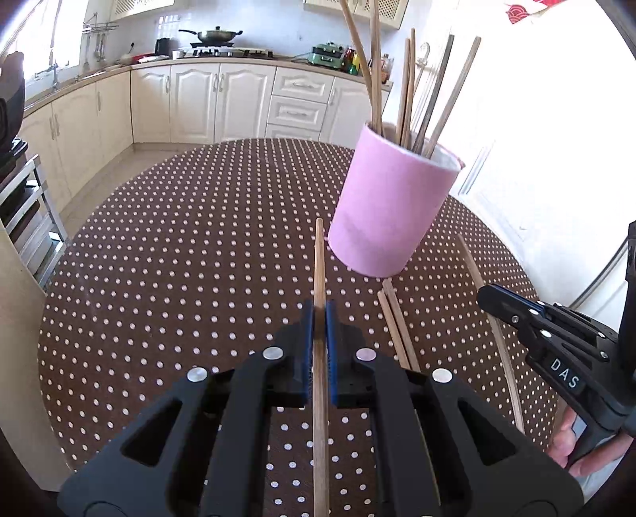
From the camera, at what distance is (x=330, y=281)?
190 millimetres

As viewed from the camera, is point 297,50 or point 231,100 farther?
point 297,50

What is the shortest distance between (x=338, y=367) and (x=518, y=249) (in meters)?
0.48

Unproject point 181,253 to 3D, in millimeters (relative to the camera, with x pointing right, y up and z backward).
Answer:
(-110, -6, -172)

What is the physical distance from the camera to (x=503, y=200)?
402mm

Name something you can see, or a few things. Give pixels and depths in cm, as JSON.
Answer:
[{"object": "table", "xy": [179, 259], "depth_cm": 16.7}]

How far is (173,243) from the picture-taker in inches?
6.95

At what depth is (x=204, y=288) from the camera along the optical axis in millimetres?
157

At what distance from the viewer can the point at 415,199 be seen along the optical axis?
0.15 meters

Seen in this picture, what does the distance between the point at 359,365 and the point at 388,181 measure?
0.11 m

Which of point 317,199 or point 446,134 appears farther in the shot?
point 446,134

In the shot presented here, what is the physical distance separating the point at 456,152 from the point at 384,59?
1.43 m

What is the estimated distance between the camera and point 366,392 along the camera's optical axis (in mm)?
64

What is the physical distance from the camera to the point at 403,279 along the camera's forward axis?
209mm

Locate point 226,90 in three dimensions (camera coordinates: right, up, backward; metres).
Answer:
(-0.655, 1.076, -1.367)

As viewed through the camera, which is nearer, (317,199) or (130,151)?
(317,199)

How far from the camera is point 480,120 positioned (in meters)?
0.43

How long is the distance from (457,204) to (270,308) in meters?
0.35
